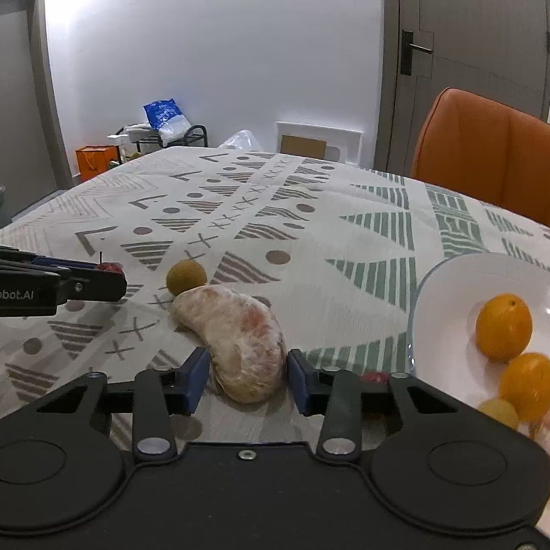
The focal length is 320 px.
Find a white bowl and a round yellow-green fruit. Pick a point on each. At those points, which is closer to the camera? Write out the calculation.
White bowl: pixel (446, 358), depth ≈ 15.0 cm
Round yellow-green fruit: pixel (185, 276), depth ≈ 20.8 cm
Comparison: 15.0 < 20.8
Answer: white bowl
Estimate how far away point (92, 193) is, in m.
0.384
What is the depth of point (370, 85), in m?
1.254
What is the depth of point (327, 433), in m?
0.062
